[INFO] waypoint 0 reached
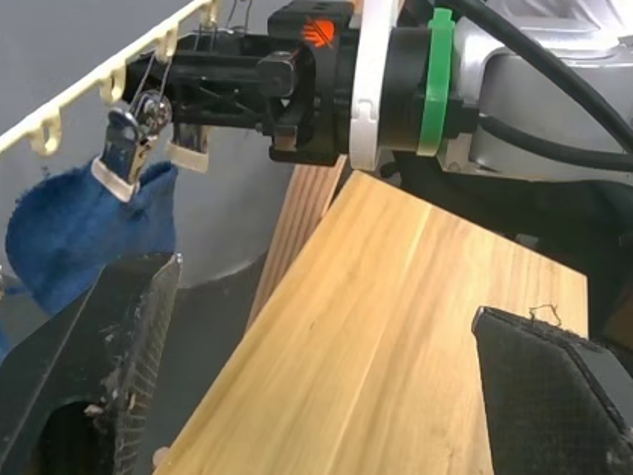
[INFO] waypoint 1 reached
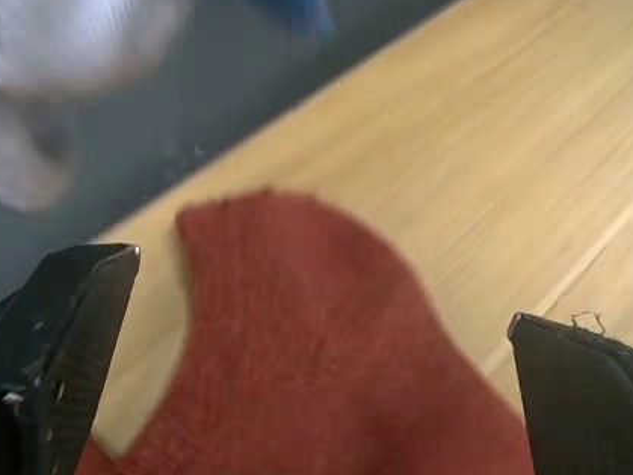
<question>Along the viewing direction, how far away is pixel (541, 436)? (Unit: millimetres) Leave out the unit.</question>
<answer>95</answer>
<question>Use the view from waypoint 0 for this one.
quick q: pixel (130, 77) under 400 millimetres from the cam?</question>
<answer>yes</answer>
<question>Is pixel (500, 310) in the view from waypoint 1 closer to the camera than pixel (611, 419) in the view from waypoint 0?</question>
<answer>no</answer>
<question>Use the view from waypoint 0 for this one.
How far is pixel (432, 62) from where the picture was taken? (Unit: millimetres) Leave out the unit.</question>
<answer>215</answer>
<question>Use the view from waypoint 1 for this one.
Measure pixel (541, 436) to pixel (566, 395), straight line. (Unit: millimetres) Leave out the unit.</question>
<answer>10</answer>
